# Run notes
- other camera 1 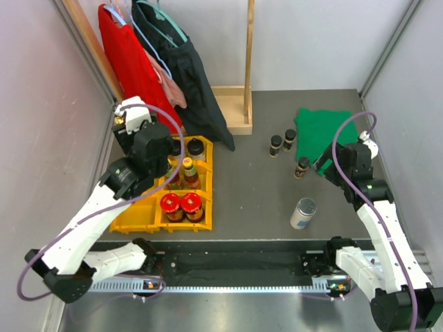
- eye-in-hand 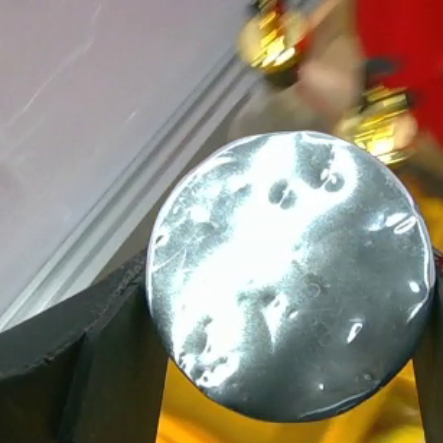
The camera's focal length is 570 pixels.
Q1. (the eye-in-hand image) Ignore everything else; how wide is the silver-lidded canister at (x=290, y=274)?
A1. 2.2 in

